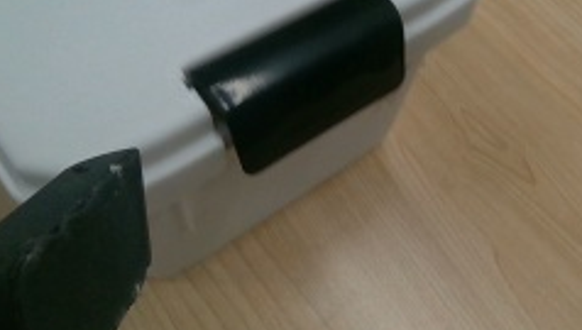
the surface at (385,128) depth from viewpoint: 28.8 centimeters
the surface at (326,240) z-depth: 28.5 centimeters
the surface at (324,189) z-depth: 29.7 centimeters
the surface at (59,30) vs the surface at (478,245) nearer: The surface at (59,30)
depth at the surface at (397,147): 30.9 centimeters
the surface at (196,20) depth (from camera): 17.1 centimeters
